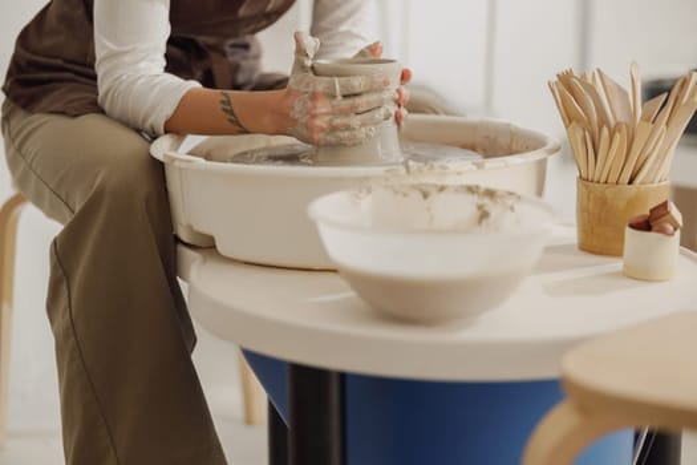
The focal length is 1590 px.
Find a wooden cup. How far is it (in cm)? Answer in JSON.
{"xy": [611, 213], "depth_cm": 211.4}
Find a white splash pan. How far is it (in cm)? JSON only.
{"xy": [286, 190], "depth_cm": 204.8}
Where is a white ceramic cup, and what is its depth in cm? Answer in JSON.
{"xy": [383, 132], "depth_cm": 224.5}
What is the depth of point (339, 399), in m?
1.92
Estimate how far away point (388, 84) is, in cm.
220.2
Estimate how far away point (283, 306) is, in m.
1.95
